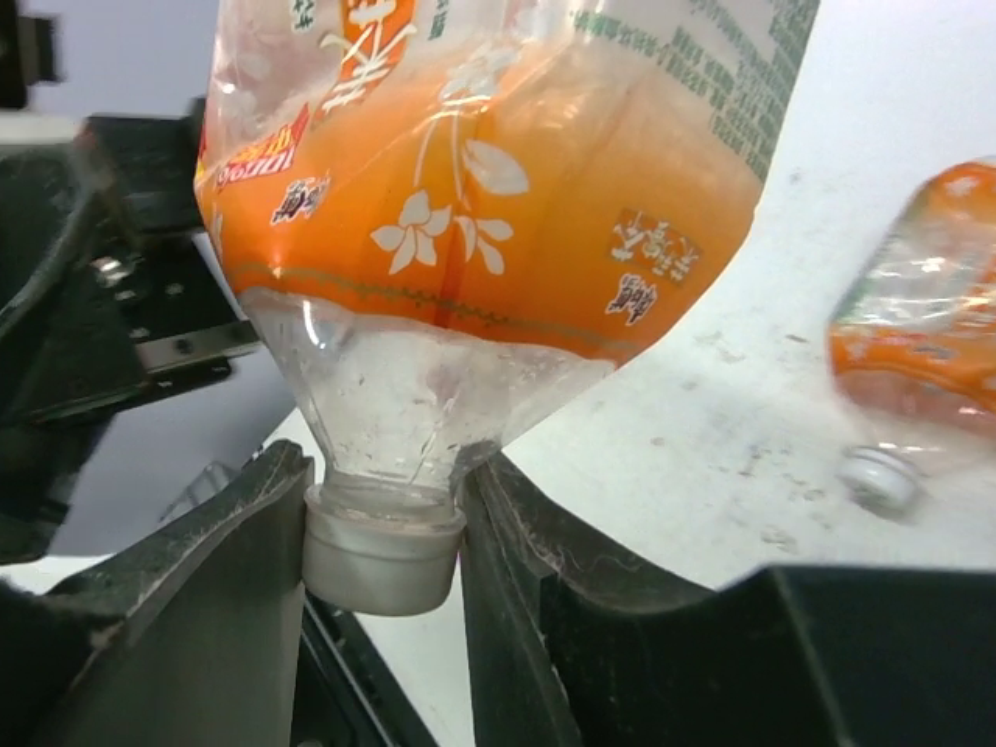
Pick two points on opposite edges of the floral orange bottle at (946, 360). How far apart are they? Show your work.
Physical size ≈ 16.6 cm
Opposite edges: (946, 171), (946, 470)
Size in pixels = 470 − 171 = 299 px
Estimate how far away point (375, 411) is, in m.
0.10
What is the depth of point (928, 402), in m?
0.34
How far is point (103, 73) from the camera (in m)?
0.57
